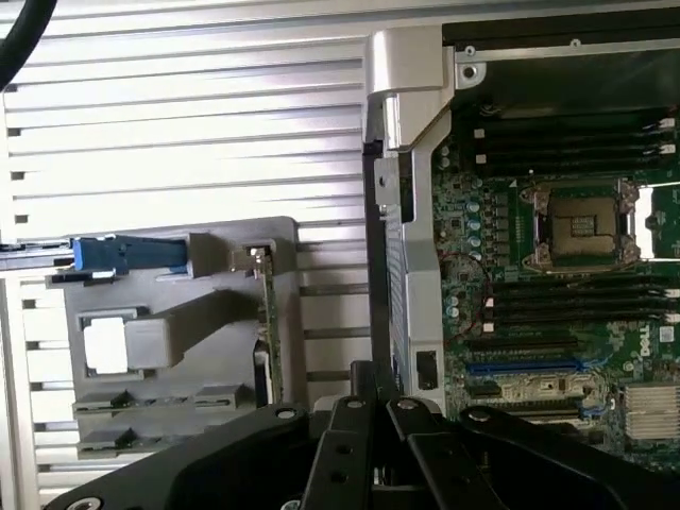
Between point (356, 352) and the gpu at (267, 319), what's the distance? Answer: Approx. 0.115 m.
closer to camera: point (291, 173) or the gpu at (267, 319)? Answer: The gpu at (267, 319).
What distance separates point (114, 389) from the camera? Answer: Approx. 0.382 m.
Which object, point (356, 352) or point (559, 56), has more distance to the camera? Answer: Point (356, 352).
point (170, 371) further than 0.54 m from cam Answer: No.
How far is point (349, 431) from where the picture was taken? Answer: Approx. 0.094 m.
